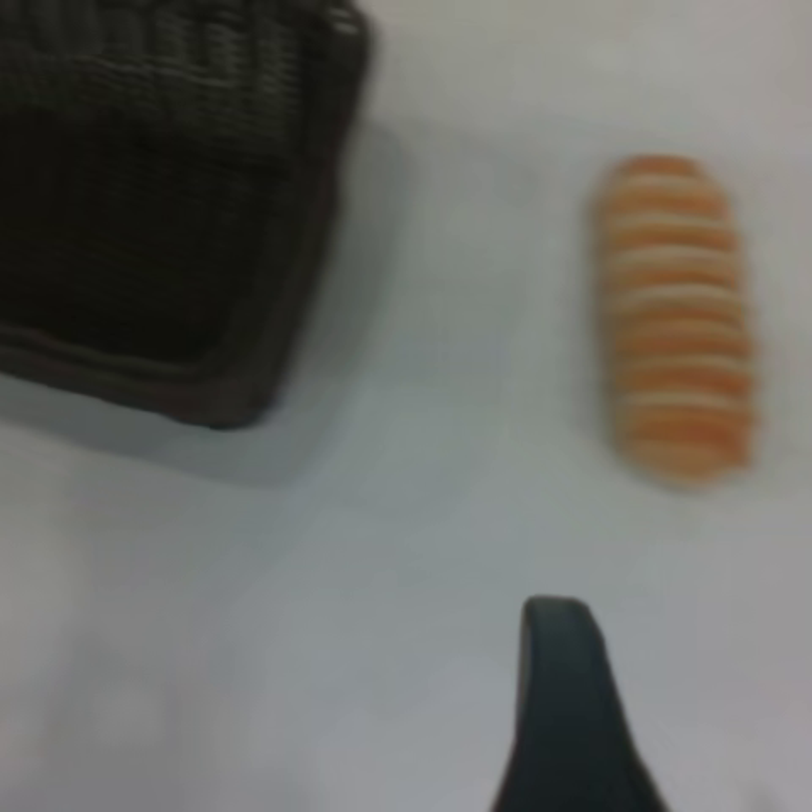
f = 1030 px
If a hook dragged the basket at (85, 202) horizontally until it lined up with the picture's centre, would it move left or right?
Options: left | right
right
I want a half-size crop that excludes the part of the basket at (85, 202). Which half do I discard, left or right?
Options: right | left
left
